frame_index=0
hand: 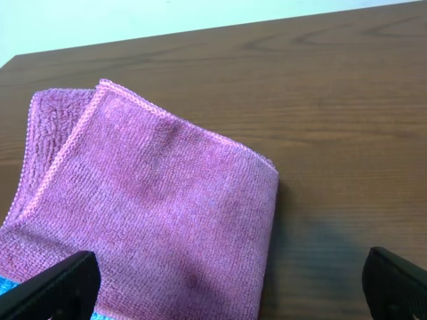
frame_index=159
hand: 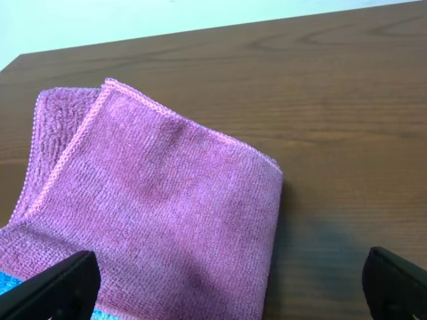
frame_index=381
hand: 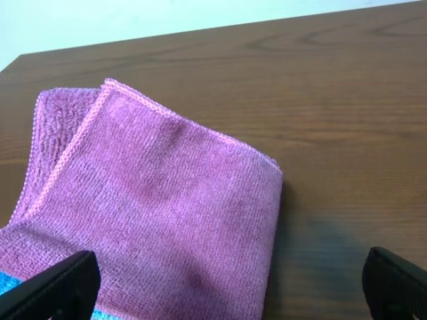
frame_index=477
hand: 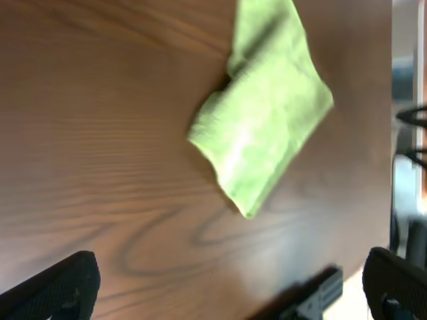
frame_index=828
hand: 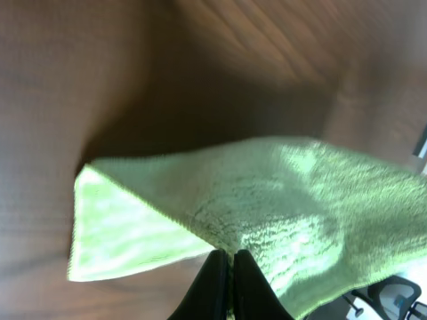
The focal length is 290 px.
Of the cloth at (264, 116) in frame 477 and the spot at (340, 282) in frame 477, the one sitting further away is the spot at (340, 282) in frame 477.
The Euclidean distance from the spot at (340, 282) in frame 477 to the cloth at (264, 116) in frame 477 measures 0.402 m.
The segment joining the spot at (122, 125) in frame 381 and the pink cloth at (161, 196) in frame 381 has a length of 0.047 m.
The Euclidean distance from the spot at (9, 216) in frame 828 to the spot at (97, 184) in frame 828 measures 0.054 m.
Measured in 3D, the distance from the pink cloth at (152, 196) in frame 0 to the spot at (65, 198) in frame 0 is 0.049 m.
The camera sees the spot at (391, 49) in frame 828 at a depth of 0.432 m.
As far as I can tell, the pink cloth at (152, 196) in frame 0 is 0.175 m from the camera.
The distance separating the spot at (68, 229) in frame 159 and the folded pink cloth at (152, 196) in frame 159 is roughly 0.049 m.
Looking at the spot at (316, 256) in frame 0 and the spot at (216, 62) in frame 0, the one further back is the spot at (216, 62) in frame 0.
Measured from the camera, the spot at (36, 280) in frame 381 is 0.076 m away.
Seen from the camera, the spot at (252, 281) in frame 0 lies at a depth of 0.165 m.
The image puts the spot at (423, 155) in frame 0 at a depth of 0.267 m.
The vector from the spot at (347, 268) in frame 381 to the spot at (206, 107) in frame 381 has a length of 0.258 m.
